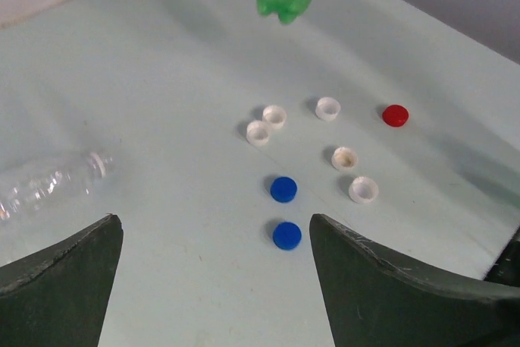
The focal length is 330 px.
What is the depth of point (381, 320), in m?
0.08
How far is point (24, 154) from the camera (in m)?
0.40
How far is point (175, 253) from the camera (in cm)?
34.8
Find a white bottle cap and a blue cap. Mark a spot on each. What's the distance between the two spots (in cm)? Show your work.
White bottle cap: at (364, 189), depth ≈ 39.0 cm
Blue cap: at (286, 235), depth ≈ 35.2 cm
Offset in the image plane ≈ 11.3 cm
Depth offset = 39.0 - 35.2 = 3.8 cm
Distance = √(offset in the image plane² + depth offset²) = √(11.3² + 3.8²) = 11.9 cm
